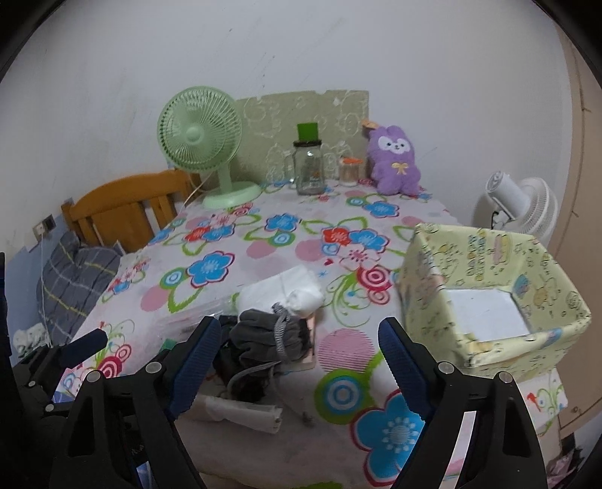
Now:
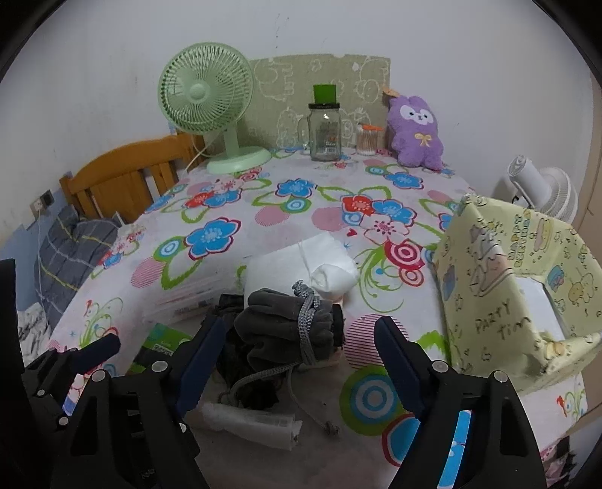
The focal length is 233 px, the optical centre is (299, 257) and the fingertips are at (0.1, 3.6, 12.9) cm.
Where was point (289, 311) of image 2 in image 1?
[269, 324]
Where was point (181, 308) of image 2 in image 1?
[186, 327]
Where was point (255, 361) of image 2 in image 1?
[245, 361]
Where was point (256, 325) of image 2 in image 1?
[245, 335]
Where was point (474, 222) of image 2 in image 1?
[420, 249]
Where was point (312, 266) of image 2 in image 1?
[287, 291]
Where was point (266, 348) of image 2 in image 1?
[252, 351]
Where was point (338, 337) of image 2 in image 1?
[305, 342]
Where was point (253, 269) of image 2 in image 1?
[244, 295]
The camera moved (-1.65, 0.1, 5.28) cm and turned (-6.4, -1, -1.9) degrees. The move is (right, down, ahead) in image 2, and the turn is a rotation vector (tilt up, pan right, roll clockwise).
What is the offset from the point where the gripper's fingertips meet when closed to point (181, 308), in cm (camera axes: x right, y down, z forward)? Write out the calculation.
Same point in image 1: (186, 327)
Lens distortion: too large to triangulate
Estimated depth ≈ 20.4 cm
Right of the camera ≈ -11.6 cm
Down from the camera ≈ 5.0 cm
Offset = (right, down, depth) − fingertips = (-11.6, 5.0, 20.4) − (0.1, 3.6, 12.9) = (-11.7, 1.4, 7.5) cm
Between the fingers? no
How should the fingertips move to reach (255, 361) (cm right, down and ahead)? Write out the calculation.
Same point in image 1: (245, 361)
Lens distortion: too large to triangulate
Estimated depth ≈ 12.4 cm
Right of the camera ≈ -2.5 cm
Down from the camera ≈ 6.0 cm
Offset = (right, down, depth) − fingertips = (-2.5, 6.0, 12.4) − (0.1, 3.6, 12.9) = (-2.6, 2.4, -0.5) cm
Between the fingers? no
